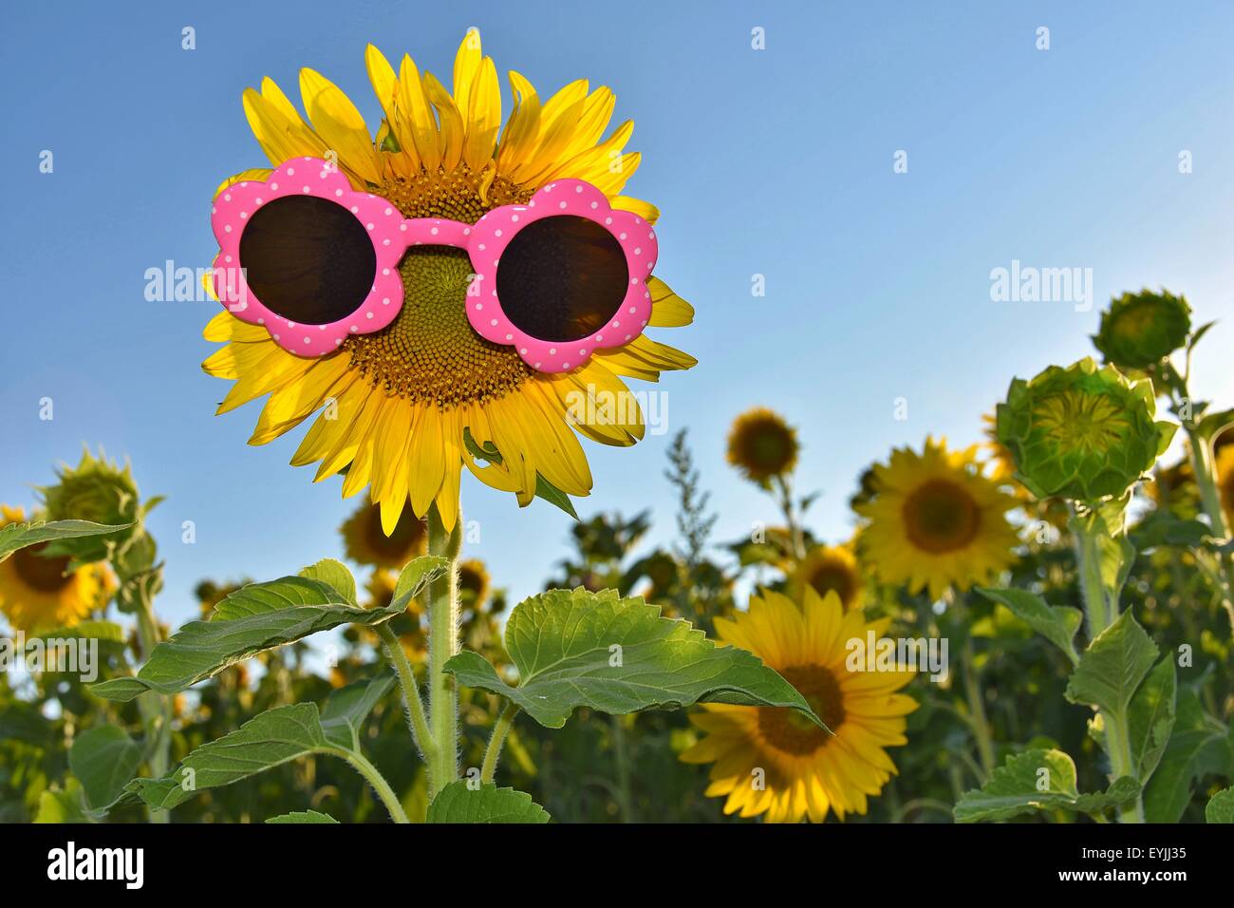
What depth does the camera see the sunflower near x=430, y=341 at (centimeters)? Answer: ~49.3 cm.
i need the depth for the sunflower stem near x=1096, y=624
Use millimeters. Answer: ~609 mm.
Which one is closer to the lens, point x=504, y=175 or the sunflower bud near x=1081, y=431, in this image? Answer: Point x=504, y=175.
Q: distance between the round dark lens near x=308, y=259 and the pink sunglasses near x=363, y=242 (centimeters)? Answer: ~1.9 cm.
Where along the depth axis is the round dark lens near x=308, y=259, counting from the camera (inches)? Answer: ~17.8 in.
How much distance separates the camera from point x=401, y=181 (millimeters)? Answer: ~483 mm.
